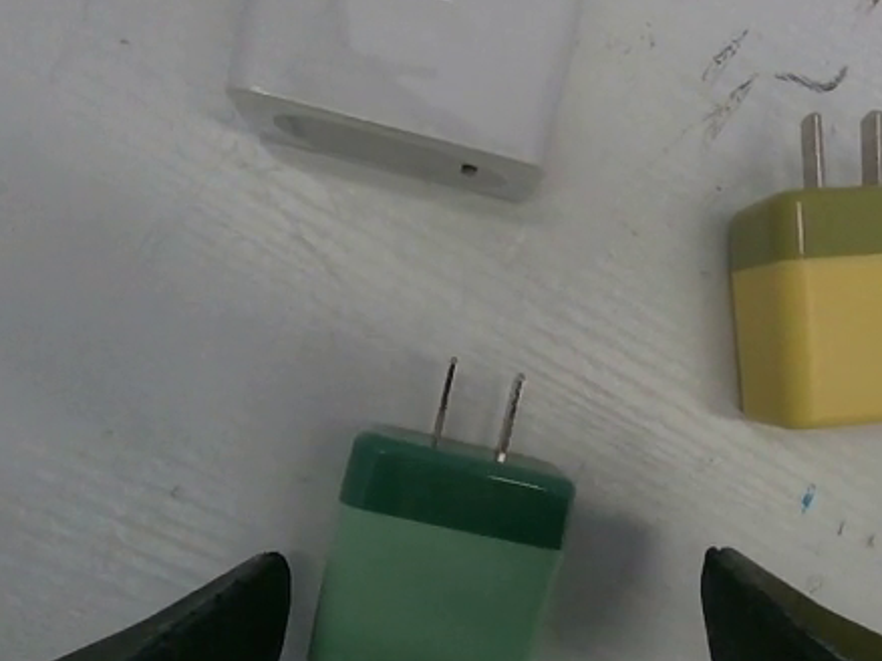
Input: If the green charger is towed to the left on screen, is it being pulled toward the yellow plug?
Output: no
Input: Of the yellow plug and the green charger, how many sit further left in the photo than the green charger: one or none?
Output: none
